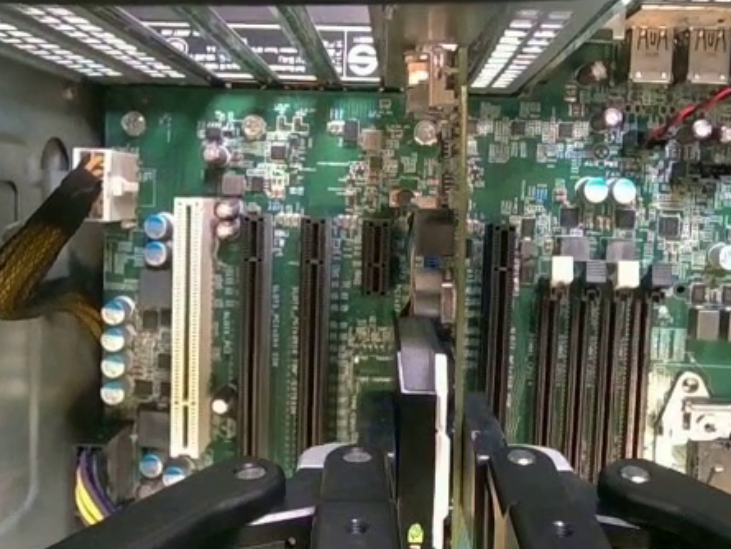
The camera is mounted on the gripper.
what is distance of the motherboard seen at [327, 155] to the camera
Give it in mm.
218 mm
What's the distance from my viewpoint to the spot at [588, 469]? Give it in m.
0.221 m
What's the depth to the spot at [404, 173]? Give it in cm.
21.7 cm
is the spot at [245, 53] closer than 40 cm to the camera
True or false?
true
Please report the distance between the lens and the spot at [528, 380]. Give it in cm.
22.2 cm
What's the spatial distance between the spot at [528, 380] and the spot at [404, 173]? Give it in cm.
8.2 cm
